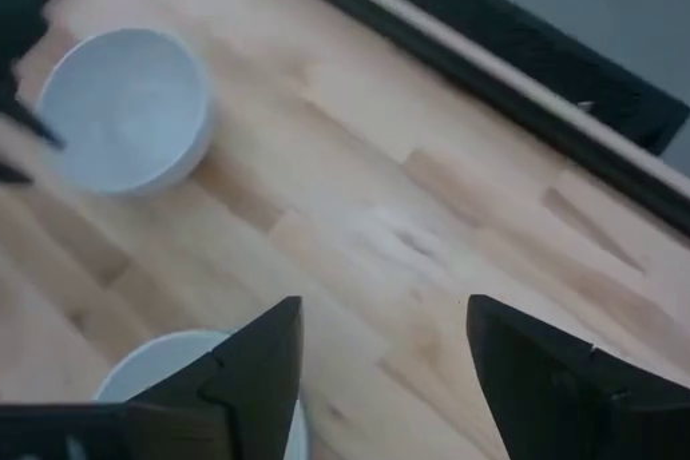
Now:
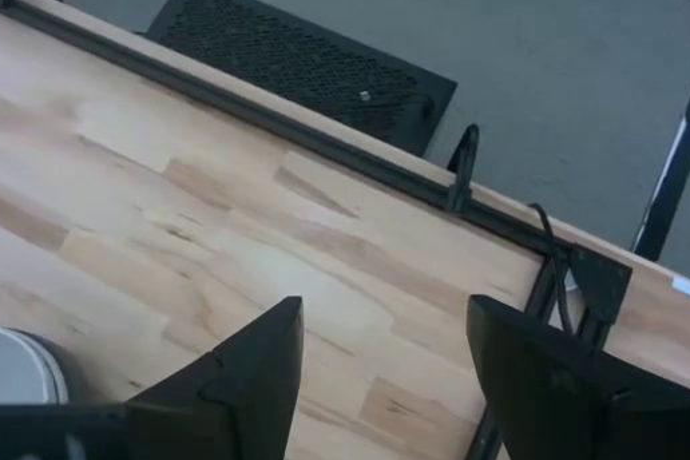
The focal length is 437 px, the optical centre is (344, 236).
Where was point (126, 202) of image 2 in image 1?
[354, 191]
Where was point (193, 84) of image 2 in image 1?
[458, 64]
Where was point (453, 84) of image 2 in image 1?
[687, 111]
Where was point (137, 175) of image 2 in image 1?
[370, 162]
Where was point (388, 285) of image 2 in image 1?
[677, 369]
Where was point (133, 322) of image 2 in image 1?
[344, 339]
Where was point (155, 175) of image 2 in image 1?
[392, 165]
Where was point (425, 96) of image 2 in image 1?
[652, 120]
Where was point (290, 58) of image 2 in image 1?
[495, 47]
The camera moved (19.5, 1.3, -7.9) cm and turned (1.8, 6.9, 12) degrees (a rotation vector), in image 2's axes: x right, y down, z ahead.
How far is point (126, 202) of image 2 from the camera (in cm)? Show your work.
In image 1: (354, 191)
Lens distortion: small
Without the rotation = (354, 191) rotated by (-1.8, -6.9, -12) degrees = (293, 209)
Shift in x = 293 − 126 = 167 px
Pixels from centre = 293 − 344 = -51 px
Depth = (focal length × move right − pixels from centre × move ahead) / shift = (437 × 19.5 − (-51) × (-7.9)) / 167 = (8521.5 − 402.9) / 167 = 8118.6 / 167 = 48.6 cm
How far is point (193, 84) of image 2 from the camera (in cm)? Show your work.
In image 1: (458, 64)
Lens distortion: small
Without the rotation = (458, 64) rotated by (-1.8, -6.9, -12) degrees = (367, 69)
Shift in x = 367 − 193 = 174 px
Pixels from centre = 367 − 344 = 23 px
Depth = (focal length × move right − pixels from centre × move ahead) / shift = (437 × 19.5 − 23 × (-7.9)) / 174 = (8521.5 − (-181.7)) / 174 = 8703.2 / 174 = 50.0 cm
